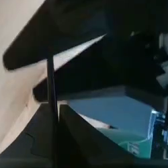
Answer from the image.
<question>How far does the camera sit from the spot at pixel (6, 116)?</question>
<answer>Approx. 21.6 centimeters</answer>
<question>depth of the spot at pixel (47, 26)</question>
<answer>Approx. 10.3 centimeters</answer>
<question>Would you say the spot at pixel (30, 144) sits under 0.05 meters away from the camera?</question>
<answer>Nope</answer>
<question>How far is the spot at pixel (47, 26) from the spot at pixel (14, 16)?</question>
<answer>Approx. 12.2 centimeters</answer>
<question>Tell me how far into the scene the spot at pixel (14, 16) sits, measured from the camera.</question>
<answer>Approx. 20.6 centimeters</answer>
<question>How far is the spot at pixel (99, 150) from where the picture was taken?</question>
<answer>Approx. 6.6 centimeters</answer>
